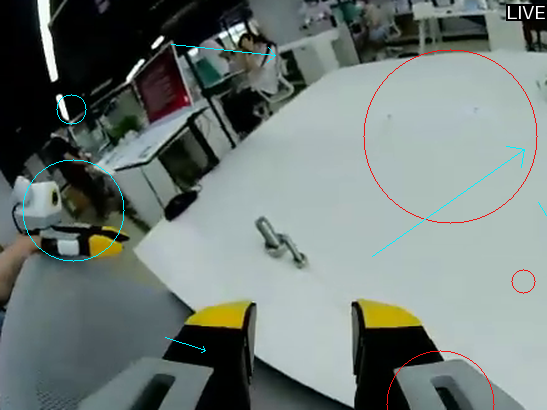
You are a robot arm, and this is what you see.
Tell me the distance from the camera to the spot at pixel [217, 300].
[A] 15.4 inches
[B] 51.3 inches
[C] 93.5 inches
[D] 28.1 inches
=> [A] 15.4 inches
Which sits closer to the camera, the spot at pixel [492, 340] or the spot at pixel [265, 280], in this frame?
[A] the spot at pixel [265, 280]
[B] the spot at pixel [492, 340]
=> [B] the spot at pixel [492, 340]
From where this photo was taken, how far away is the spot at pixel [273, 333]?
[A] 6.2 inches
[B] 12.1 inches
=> [B] 12.1 inches
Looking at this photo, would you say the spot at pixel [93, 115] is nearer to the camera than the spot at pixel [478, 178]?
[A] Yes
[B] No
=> [B] No
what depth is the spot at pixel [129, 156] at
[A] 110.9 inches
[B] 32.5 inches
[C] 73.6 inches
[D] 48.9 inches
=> [B] 32.5 inches
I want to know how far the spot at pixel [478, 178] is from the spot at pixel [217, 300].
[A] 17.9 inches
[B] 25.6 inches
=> [A] 17.9 inches
